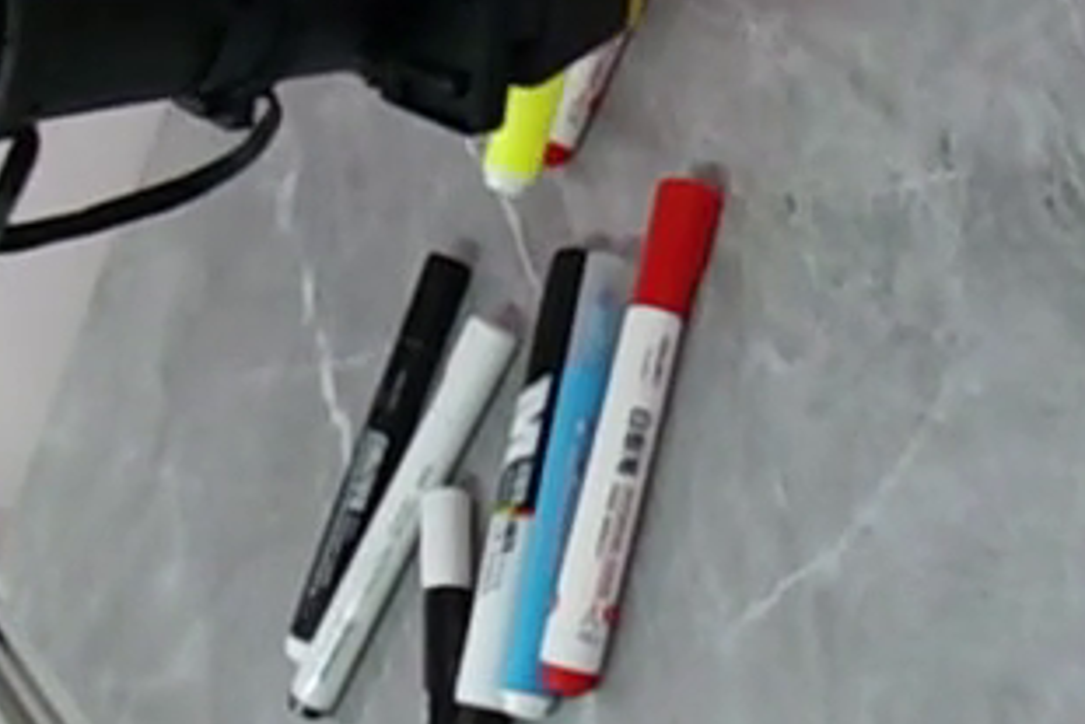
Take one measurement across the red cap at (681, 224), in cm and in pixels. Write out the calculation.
True size ~ 3.8 cm
Edges: (658, 310), (695, 178)
Size in pixels = sqrt((695 - 658)**2 + (310 - 178)**2) = 137 px
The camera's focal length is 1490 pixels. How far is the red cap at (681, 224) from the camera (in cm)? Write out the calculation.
Depth = focal length * true size / size in pixels = 1490 * 3.8 / 137 = 41.3 cm
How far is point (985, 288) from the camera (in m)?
0.350
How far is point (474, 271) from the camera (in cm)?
49.3
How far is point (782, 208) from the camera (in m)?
0.403
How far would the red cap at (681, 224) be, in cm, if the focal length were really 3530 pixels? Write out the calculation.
Depth = focal length * true size / size in pixels = 3530 * 3.8 / 137 = 97.9 cm
